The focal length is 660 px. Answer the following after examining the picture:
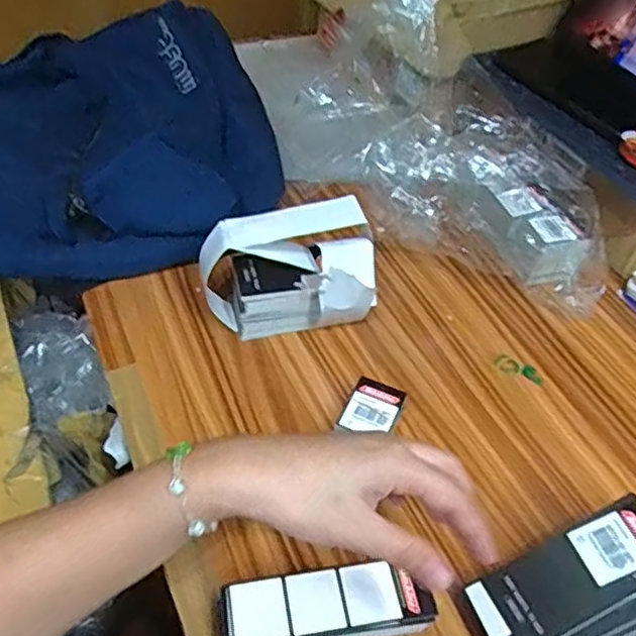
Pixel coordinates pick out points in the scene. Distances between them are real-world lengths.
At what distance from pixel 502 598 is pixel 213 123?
505 mm

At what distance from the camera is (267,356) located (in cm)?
54.5

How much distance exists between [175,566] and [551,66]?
0.717 metres

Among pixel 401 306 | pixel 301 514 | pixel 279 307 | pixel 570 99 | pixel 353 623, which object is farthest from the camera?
pixel 570 99

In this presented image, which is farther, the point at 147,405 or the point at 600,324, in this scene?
the point at 600,324

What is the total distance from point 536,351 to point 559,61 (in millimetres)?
426

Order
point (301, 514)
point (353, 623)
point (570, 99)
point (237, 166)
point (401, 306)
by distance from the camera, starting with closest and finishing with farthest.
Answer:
point (301, 514) < point (353, 623) < point (401, 306) < point (237, 166) < point (570, 99)

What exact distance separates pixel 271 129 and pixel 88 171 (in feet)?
0.731

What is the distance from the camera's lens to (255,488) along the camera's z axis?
309 mm

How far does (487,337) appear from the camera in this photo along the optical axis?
580 mm

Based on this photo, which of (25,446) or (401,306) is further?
(401,306)

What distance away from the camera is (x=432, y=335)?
57.7 centimetres

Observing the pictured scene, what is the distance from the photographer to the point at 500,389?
54.7 centimetres

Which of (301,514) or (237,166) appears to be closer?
(301,514)

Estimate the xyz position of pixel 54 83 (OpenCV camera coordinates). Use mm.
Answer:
(-292, -259, 725)

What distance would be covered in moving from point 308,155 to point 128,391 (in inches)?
12.39

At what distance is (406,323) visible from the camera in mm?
581

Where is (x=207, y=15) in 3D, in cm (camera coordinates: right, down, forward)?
(-12.5, -34.1, 74.5)

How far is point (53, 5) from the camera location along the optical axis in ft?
3.462

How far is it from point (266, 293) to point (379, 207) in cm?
18.7

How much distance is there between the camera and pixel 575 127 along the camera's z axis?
67.4 cm

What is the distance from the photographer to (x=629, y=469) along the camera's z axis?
1.641 ft

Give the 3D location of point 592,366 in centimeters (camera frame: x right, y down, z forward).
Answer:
(23.3, 4.2, 56.4)
